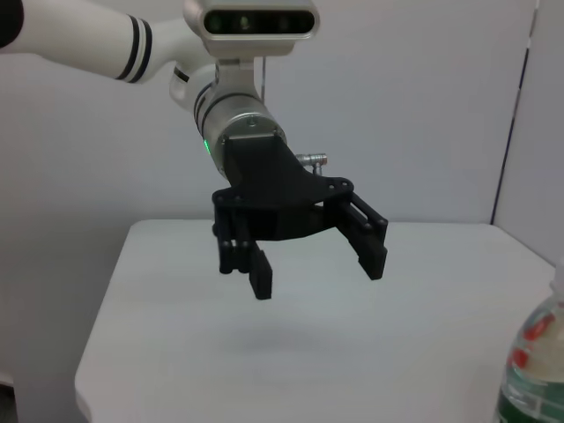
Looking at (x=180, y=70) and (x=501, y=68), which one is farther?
(x=501, y=68)

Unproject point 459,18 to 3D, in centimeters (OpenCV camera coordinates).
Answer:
(25.3, -28.6, 79.4)

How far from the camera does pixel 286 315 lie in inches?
23.06

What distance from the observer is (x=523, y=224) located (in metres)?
0.829

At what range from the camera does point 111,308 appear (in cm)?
57.7

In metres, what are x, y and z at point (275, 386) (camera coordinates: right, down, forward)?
(-0.011, 0.151, 0.468)

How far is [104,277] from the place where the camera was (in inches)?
34.95

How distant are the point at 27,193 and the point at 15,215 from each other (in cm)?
4.3

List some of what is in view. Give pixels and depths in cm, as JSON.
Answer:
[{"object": "bottle", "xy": [534, 370], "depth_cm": 32.1}]

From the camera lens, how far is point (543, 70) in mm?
781

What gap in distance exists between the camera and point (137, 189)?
840 millimetres

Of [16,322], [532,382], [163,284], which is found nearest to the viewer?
[532,382]

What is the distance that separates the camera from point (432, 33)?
79.8cm

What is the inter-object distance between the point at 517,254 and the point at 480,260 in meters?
0.071

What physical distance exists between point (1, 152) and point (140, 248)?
272mm

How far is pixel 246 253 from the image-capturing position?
0.327 meters

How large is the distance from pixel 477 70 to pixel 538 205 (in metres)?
0.224

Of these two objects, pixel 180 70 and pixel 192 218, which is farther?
pixel 192 218
